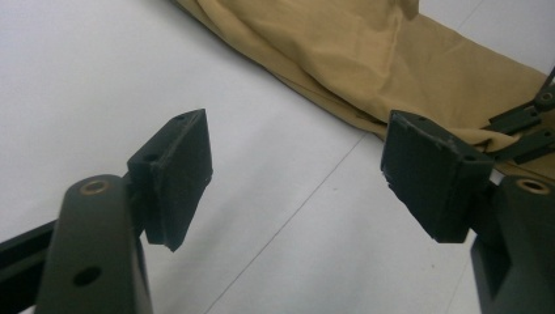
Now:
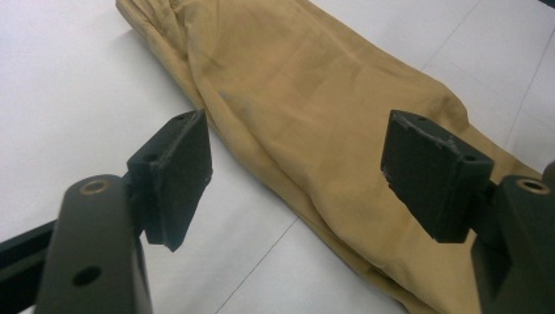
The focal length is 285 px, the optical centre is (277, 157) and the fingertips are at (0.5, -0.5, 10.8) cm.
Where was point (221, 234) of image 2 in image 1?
[221, 221]
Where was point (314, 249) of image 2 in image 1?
[317, 239]
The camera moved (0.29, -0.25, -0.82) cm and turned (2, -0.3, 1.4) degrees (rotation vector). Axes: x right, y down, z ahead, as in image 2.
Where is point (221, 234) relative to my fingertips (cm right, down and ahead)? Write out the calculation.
Match in image 1: (221, 221)
Lens distortion: small
With the camera's turn undone = (221, 221) rotated by (-2, 0.3, -1.4) degrees = (224, 233)
Shift in x = 224 - 221 = 3 px, too small to triangulate
Depth ≈ 15.5 cm
Right of the camera = (x - centre x) · depth / focal length = (221 - 277) · 15.5 / 285 = -3.0 cm
Down from the camera = (y - centre y) · depth / focal length = (234 - 157) · 15.5 / 285 = 4.2 cm
From the fingertips = (right, down, depth) - fingertips = (-3.0, 4.2, 15.5) - (0.5, -0.5, 10.8) = (-3.5, 4.7, 4.7) cm
Between the fingers? no
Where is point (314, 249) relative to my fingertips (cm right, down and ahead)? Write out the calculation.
Match in image 1: (317, 239)
Lens distortion: small
With the camera's turn undone = (317, 239) rotated by (-2, 0.3, -1.4) degrees = (321, 249)
Shift in x = 321 - 314 = 7 px, too small to triangulate
Depth ≈ 16.2 cm
Right of the camera = (x - centre x) · depth / focal length = (314 - 277) · 16.2 / 285 = 2.1 cm
Down from the camera = (y - centre y) · depth / focal length = (249 - 157) · 16.2 / 285 = 5.2 cm
From the fingertips = (right, down, depth) - fingertips = (2.1, 5.2, 16.2) - (0.5, -0.5, 10.8) = (1.6, 5.7, 5.4) cm
Between the fingers? no
